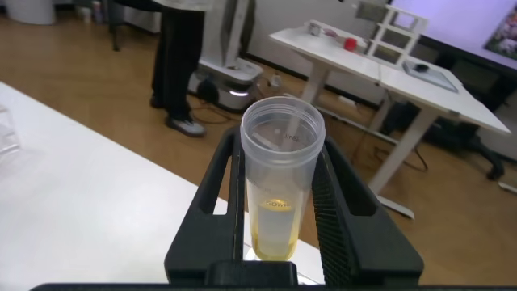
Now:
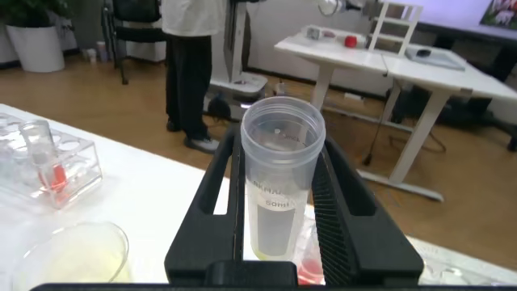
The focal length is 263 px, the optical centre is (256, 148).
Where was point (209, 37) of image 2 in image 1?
[203, 13]
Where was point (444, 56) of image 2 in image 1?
[441, 75]
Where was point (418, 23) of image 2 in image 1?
[422, 36]
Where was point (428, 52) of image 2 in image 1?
[425, 68]
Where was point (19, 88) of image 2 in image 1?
[0, 36]
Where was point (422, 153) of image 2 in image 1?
[403, 168]
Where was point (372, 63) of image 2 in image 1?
[368, 70]
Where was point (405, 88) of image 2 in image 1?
[399, 101]
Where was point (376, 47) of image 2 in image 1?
[375, 54]
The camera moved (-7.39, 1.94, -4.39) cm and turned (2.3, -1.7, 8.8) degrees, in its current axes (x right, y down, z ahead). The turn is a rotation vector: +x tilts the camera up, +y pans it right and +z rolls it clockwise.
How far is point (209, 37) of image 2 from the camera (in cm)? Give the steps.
Match in image 1: (203, 13)
Lens distortion: small
With the camera's turn undone = (203, 13) rotated by (-2.3, 1.7, -8.8) degrees = (193, 36)
Shift in x = 193 - 209 = -16 px
Pixels from centre = 193 - 256 = -63 px
Depth = (focal length * move right - pixels from centre * move ahead) / shift = (263 * (-7.39) - (-63) * (-4.39)) / (-16) = (-1943.57 - 276.57) / (-16) = -2220.14 / (-16) = 138.8 cm
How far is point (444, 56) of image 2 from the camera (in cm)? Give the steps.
Match in image 1: (441, 75)
Lens distortion: small
With the camera's turn undone = (441, 75) rotated by (-2.3, 1.7, -8.8) degrees = (438, 57)
Shift in x = 438 - 444 = -6 px, too small to triangulate
Depth by eye ~ 178.3 cm
